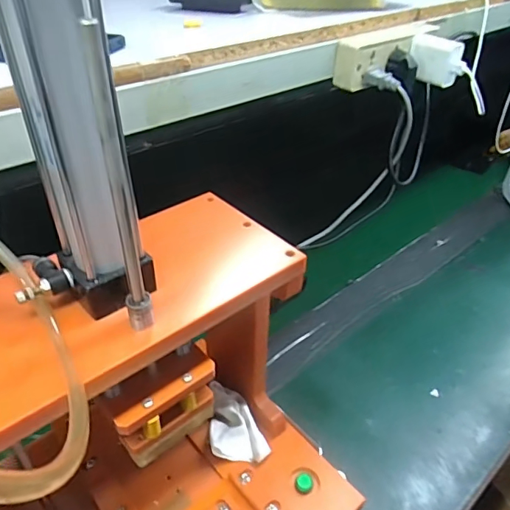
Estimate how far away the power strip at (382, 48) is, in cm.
56.8
